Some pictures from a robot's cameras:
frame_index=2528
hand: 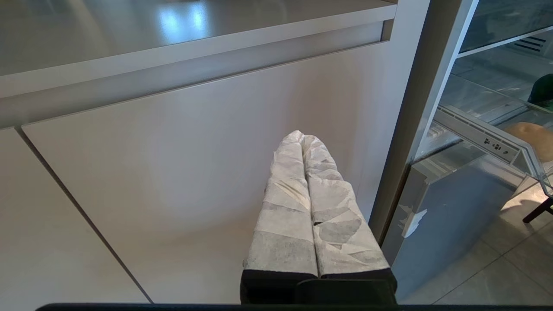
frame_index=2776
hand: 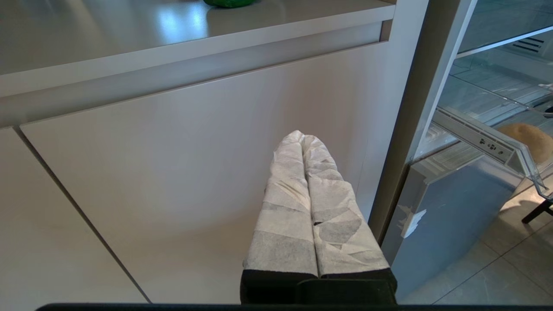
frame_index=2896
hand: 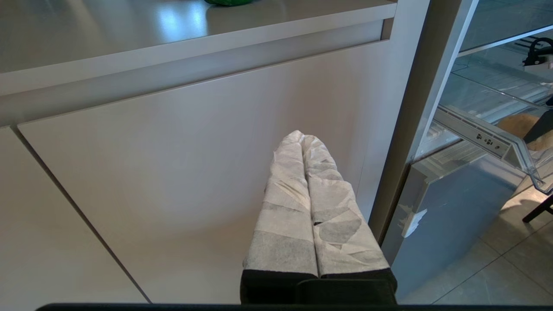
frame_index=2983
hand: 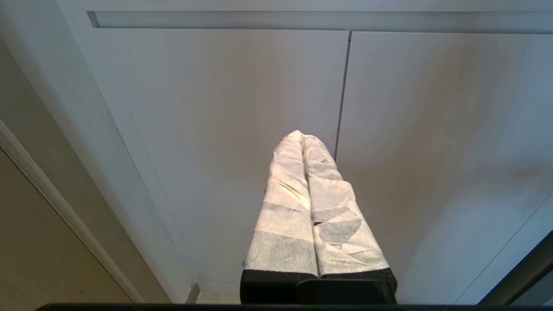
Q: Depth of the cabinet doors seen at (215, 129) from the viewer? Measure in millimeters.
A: 565
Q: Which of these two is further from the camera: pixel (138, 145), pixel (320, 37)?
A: pixel (138, 145)
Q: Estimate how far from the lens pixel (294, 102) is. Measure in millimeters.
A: 506
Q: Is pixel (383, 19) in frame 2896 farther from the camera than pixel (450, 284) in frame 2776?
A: no
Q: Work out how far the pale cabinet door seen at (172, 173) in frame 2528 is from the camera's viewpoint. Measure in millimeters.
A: 351
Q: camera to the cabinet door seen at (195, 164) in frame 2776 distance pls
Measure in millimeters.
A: 364
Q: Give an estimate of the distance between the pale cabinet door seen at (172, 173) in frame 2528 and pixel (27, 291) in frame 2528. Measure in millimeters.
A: 221
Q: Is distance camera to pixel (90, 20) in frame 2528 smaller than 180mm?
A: no
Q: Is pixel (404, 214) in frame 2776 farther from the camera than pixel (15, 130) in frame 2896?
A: yes
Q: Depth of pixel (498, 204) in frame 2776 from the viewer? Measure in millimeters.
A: 1006
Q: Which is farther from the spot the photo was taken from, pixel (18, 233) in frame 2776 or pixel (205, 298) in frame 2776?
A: pixel (205, 298) in frame 2776
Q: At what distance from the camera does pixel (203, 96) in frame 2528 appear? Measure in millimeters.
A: 320
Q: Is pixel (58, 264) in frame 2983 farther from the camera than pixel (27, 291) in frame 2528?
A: yes
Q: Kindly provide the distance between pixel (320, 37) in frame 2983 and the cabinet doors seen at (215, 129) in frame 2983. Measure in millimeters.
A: 267
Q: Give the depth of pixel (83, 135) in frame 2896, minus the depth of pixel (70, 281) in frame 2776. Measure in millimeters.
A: -89
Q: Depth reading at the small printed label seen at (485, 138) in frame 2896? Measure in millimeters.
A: 580
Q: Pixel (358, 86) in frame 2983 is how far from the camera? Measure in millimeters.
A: 478
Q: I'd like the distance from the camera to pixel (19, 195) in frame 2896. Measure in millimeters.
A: 268
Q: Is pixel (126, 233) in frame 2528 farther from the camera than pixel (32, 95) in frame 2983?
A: no
